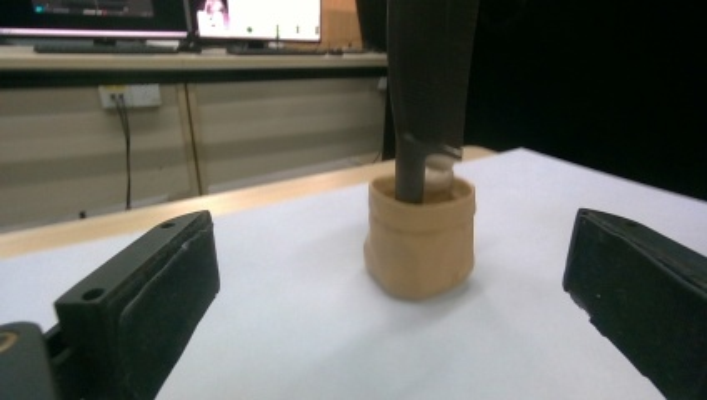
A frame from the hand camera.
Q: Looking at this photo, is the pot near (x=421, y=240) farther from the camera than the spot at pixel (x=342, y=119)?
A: no
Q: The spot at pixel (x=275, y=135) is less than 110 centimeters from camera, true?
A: no
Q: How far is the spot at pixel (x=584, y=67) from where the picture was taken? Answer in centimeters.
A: 83.9 centimeters
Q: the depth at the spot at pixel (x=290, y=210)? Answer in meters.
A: 0.387 meters
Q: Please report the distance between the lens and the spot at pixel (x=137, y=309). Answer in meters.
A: 0.061 meters
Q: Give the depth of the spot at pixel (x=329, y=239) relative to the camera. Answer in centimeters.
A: 33.8 centimeters
